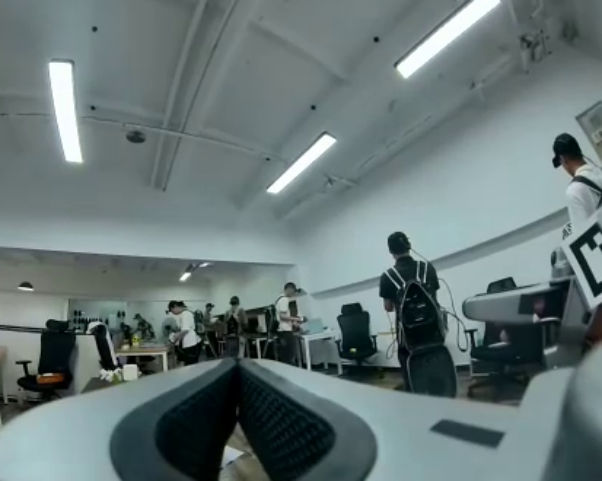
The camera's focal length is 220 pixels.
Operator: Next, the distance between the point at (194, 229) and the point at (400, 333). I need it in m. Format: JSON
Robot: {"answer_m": 3.219}
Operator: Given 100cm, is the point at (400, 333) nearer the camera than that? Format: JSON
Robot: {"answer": false}
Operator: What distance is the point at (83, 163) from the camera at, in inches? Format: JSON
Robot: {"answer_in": 88.4}
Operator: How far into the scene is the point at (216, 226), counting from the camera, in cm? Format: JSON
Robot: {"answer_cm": 368.2}
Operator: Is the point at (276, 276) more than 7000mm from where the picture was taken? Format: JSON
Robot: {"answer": false}
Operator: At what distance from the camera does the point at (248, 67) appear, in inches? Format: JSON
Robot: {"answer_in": 77.5}
